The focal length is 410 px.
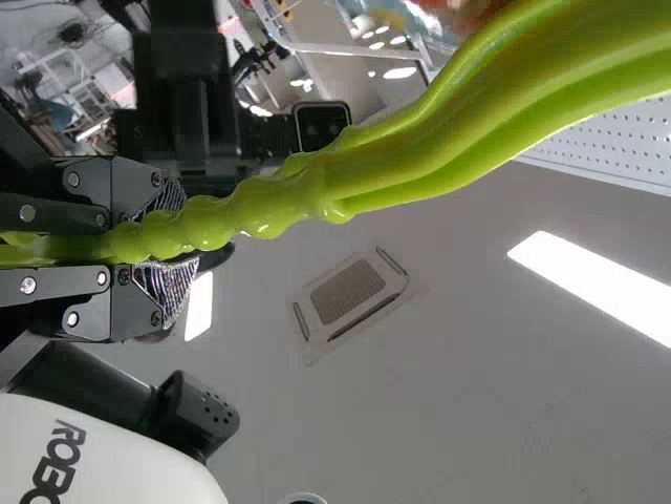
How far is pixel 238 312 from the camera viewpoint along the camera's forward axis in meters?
3.662

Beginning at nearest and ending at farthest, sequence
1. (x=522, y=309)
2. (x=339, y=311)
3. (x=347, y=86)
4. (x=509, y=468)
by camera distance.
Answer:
(x=509, y=468), (x=522, y=309), (x=339, y=311), (x=347, y=86)

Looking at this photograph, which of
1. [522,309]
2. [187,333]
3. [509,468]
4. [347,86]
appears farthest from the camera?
[347,86]

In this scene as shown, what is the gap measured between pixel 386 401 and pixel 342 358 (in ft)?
1.590

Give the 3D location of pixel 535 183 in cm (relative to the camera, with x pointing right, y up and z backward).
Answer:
(146.5, 47.3, -299.5)

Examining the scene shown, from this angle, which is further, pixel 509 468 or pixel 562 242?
pixel 562 242

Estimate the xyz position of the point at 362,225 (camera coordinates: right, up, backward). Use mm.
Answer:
(251, 208, -3783)

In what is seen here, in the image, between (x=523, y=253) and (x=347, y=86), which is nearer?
(x=523, y=253)

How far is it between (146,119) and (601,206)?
2.853 meters

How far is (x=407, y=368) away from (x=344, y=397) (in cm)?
39.6

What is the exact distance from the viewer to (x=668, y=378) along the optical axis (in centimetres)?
158.6

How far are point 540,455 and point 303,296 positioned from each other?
208.4 cm

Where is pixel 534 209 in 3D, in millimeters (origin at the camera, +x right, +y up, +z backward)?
(1349, 260, -2773)

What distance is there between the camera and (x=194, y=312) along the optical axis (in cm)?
407.8

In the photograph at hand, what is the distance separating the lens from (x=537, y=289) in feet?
7.359

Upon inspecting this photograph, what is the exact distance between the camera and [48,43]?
11.458 feet

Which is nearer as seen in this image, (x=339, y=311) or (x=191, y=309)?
(x=339, y=311)

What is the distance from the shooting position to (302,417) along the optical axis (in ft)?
7.747

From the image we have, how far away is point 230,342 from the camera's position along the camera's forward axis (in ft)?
10.993

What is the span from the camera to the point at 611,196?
8.230 feet

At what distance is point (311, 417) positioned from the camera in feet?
7.632

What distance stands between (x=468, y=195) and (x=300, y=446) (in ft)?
7.342

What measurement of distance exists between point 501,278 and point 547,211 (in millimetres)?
648
